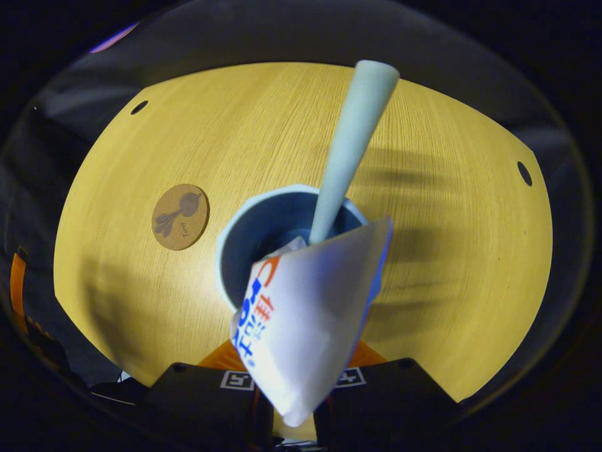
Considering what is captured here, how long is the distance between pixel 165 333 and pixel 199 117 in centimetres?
35.1

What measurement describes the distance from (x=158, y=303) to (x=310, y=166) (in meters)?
0.26

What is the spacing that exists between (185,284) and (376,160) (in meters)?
0.27

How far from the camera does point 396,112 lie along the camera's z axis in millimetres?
230

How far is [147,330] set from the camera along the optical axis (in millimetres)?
167

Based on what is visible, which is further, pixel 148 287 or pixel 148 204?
pixel 148 204

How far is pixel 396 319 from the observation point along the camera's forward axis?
6.50 inches

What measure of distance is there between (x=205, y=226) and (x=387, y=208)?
19.3 centimetres

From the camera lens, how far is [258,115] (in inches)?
9.31

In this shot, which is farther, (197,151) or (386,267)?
(197,151)

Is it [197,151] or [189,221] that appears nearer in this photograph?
[189,221]

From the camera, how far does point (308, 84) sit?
253 millimetres

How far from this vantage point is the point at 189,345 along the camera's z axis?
6.46 inches

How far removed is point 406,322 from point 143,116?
1.957ft

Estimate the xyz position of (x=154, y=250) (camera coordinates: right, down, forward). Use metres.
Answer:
(-0.176, 0.032, 0.194)

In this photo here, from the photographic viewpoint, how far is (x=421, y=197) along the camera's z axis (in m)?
0.20

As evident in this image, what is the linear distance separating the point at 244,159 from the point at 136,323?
287 mm

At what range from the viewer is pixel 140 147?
24.0cm

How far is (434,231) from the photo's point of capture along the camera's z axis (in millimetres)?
185

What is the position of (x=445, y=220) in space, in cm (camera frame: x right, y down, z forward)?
(16.6, -0.8, 18.7)

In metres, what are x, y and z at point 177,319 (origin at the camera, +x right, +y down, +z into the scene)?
(-0.138, 0.120, 0.172)
